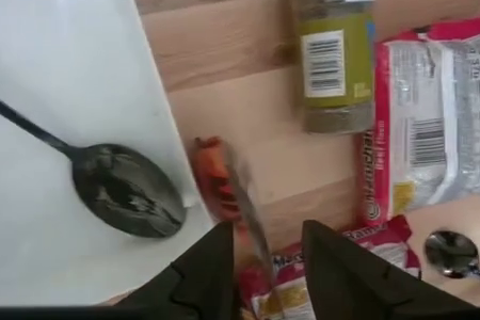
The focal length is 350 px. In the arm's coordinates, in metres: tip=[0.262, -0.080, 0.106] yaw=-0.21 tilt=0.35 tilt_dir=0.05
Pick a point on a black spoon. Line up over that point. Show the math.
Black spoon: pixel (116, 187)
Spot straight below the gripper: (199, 166)
Gap right in the image: about -0.048 m
Gap up in the image: about -0.006 m
Image right, in the arm's axes = (cos(yaw), sin(yaw)) = (cos(-0.21), sin(-0.21)) = (0.978, -0.208)
Image up, in the arm's axes = (-sin(yaw), cos(yaw)) = (0.208, 0.978)
Move = gap right * image right + gap up * image up = -0.048 * (0.978, -0.208) + (-0.006) * (0.208, 0.978) = (-0.048, 0.004) m
Target = tip + move = (0.262, -0.080) + (-0.048, 0.004) = (0.214, -0.076) m
Distance to move = sqrt((-0.048)^2 + 0.004^2) = 0.048 m
Lined up to begin with (within 0.02 m)? 0.048 >= 0.02, so no
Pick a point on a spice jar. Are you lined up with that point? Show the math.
Spice jar: pixel (334, 56)
Spot straight below the gripper: (199, 166)
Gap right in the image: about 0.067 m
Gap up in the image: about 0.062 m
Image right, in the arm's axes = (cos(yaw), sin(yaw)) = (cos(-0.21), sin(-0.21)) = (0.978, -0.208)
Image up, in the arm's axes = (-sin(yaw), cos(yaw)) = (0.208, 0.978)
Move = gap right * image right + gap up * image up = 0.067 * (0.978, -0.208) + 0.062 * (0.208, 0.978) = (0.078, 0.047) m
Target = tip + move = (0.262, -0.080) + (0.078, 0.047) = (0.340, -0.033) m
Distance to move = sqrt(0.078^2 + 0.047^2) = 0.091 m
Lined up (within 0.02 m)? 0.091 >= 0.02, so no
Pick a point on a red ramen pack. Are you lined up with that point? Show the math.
Red ramen pack: pixel (436, 109)
Spot straight below the gripper: (199, 166)
Gap right in the image: about 0.146 m
Gap up in the image: about 0.033 m
Image right, in the arm's axes = (cos(yaw), sin(yaw)) = (cos(-0.21), sin(-0.21)) = (0.978, -0.208)
Image up, in the arm's axes = (-sin(yaw), cos(yaw)) = (0.208, 0.978)
Move = gap right * image right + gap up * image up = 0.146 * (0.978, -0.208) + 0.033 * (0.208, 0.978) = (0.150, 0.002) m
Target = tip + move = (0.262, -0.080) + (0.150, 0.002) = (0.412, -0.078) m
Distance to move = sqrt(0.150^2 + 0.002^2) = 0.150 m
Lined up (within 0.02 m)? 0.150 >= 0.02, so no
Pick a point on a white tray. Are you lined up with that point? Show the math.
White tray: pixel (25, 109)
Spot straight below the gripper: (199, 166)
Gap right in the image: about -0.089 m
Gap up in the image: about 0.036 m
Image right, in the arm's axes = (cos(yaw), sin(yaw)) = (cos(-0.21), sin(-0.21)) = (0.978, -0.208)
Image up, in the arm's axes = (-sin(yaw), cos(yaw)) = (0.208, 0.978)
Move = gap right * image right + gap up * image up = -0.089 * (0.978, -0.208) + 0.036 * (0.208, 0.978) = (-0.080, 0.054) m
Target = tip + move = (0.262, -0.080) + (-0.080, 0.054) = (0.182, -0.026) m
Distance to move = sqrt((-0.080)^2 + 0.054^2) = 0.097 m
Lined up (within 0.02 m)? 0.097 >= 0.02, so no
